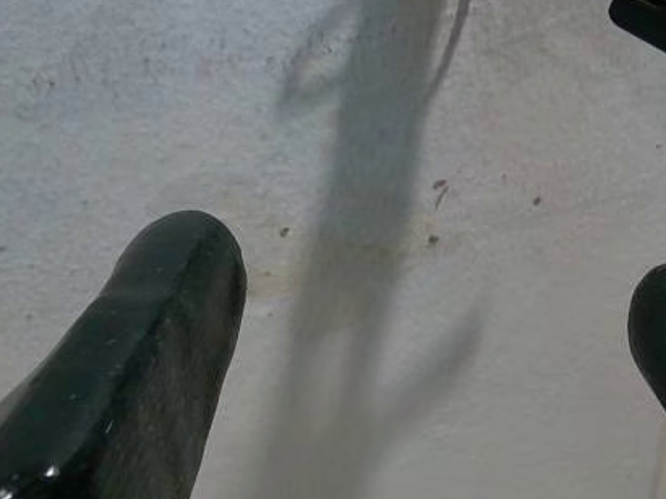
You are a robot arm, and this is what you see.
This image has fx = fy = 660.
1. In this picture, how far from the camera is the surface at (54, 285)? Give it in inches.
I'd estimate 9.4 inches.
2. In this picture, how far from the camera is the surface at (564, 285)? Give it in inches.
I'd estimate 12.7 inches.
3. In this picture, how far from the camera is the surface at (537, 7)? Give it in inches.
I'd estimate 10.0 inches.
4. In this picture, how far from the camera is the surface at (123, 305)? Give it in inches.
I'd estimate 2.9 inches.
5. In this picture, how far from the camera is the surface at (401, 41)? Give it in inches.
I'd estimate 9.6 inches.
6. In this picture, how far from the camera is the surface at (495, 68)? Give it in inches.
I'd estimate 10.2 inches.
